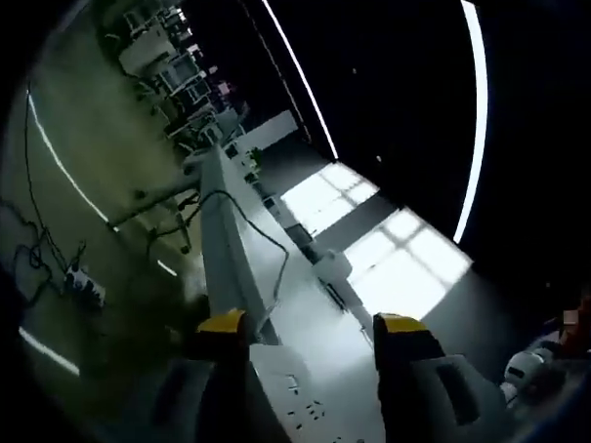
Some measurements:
The 3D distance between the spot at (301, 127) and the spot at (418, 305) comes to 5.27 m.
The range from the camera to the spot at (418, 305) is 2.17 m.
From the viewpoint of this photo, the spot at (301, 127) is 5.48 m away.
Seen from the camera, the spot at (394, 328) lies at a depth of 0.09 m.
The photo places the spot at (345, 197) at a depth of 3.93 m.
Comparing how far the spot at (417, 286) and the spot at (161, 149) are from the camera, the farther is the spot at (417, 286).
